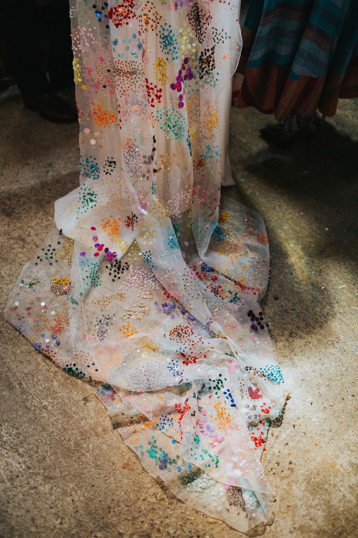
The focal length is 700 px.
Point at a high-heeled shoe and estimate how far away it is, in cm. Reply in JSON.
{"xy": [289, 140], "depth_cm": 259.0}
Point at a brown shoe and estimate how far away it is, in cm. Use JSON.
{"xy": [51, 108], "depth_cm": 262.6}
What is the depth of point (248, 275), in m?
2.180
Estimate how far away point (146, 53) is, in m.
1.964
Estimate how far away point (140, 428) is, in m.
1.915
